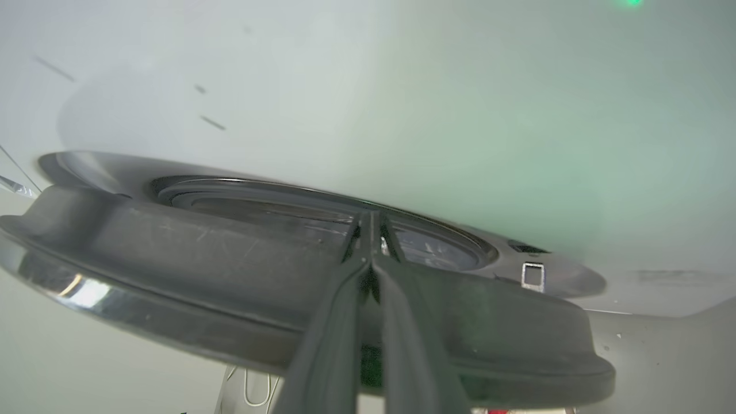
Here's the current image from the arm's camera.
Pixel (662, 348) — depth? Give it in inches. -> It's about 17.0 in away.
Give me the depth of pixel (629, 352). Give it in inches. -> Close to 18.0 in.
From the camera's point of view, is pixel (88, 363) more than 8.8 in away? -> Yes.
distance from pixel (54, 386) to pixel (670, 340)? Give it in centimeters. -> I'd say 89.6 cm.
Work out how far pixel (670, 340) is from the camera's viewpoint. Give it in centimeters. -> 43.0 cm from the camera.
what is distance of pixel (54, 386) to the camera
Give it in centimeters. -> Looks like 33.7 cm.
